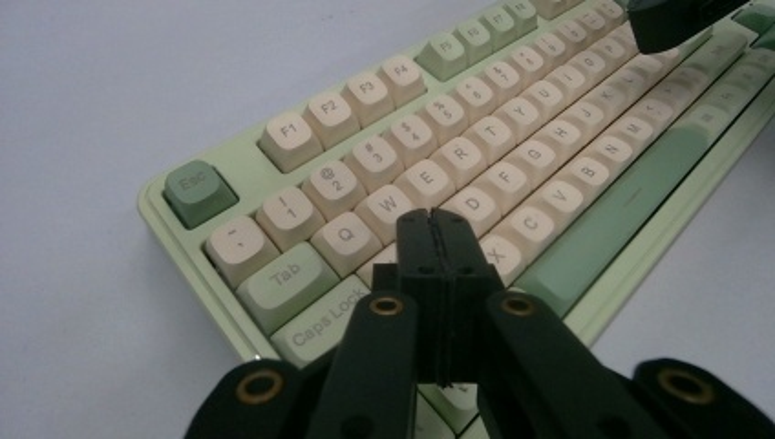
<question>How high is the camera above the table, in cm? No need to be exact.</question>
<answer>14</answer>
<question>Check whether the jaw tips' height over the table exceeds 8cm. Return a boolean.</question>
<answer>false</answer>
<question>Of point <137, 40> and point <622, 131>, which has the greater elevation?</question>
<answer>point <622, 131></answer>
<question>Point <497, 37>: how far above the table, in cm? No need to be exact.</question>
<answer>3</answer>
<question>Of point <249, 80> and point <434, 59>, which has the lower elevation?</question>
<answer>point <249, 80></answer>
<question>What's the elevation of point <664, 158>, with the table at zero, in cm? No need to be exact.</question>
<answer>3</answer>
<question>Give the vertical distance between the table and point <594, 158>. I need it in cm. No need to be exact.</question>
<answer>3</answer>
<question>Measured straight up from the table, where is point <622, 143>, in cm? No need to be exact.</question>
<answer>3</answer>
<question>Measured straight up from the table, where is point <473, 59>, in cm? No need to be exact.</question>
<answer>3</answer>
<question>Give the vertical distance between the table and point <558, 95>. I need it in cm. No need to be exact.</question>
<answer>3</answer>
